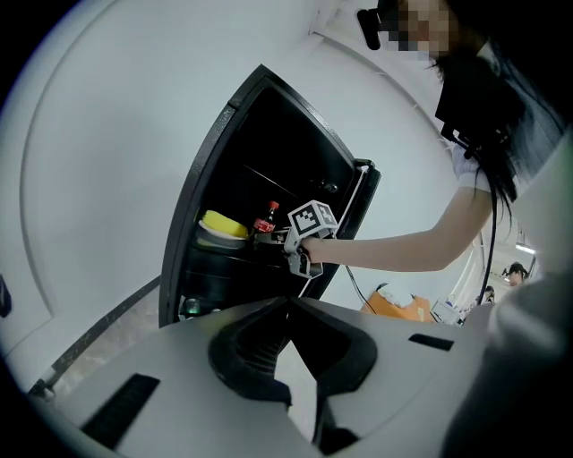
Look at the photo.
Prompt: Is it more than 19 cm from the camera to the surface at column 327, row 254?
A) No
B) Yes
Response: B

Prompt: Is it more than 10 cm from the camera to the surface at column 312, row 121?
A) No
B) Yes
Response: B

Prompt: Is it more than 58 cm from the camera to the surface at column 175, row 311?
A) No
B) Yes
Response: A

